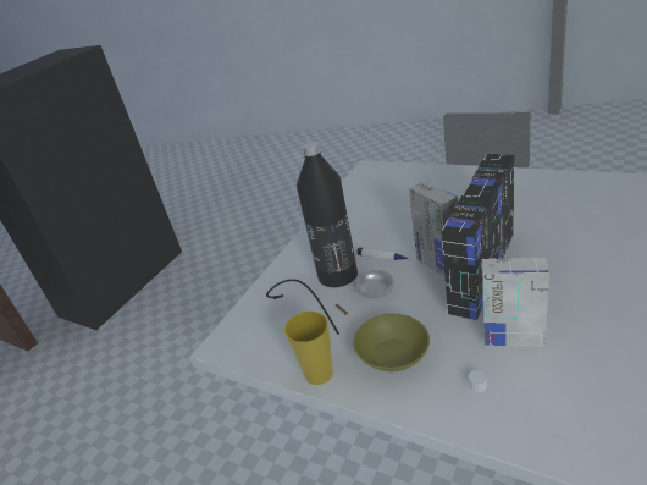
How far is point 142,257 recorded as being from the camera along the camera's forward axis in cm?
237.1

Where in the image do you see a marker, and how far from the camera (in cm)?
(380, 254), 115.4 cm

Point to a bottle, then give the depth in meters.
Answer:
(326, 219), 1.015 meters

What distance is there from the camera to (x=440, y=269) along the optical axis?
42.42 inches

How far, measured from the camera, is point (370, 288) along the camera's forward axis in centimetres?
108.2

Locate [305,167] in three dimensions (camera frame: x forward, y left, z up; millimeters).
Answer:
(983, 34, 141)

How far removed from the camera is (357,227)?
128.5 centimetres

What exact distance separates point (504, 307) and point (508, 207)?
284mm

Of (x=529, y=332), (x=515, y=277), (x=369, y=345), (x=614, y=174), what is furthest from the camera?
(x=614, y=174)

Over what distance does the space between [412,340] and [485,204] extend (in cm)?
26.9

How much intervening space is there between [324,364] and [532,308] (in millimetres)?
343

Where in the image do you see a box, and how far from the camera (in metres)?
(477, 233), 0.882 metres

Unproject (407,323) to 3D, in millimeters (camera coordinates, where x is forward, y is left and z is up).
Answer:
(953, -148, -144)

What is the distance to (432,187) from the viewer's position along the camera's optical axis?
40.48 inches

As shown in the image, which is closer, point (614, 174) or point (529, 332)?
point (529, 332)

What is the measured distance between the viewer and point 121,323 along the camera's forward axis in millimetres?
2213

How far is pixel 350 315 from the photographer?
40.61 inches

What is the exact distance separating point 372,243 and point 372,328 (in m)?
0.30

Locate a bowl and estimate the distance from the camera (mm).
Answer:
(374, 284), 1092 mm

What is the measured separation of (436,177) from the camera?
1.42 metres
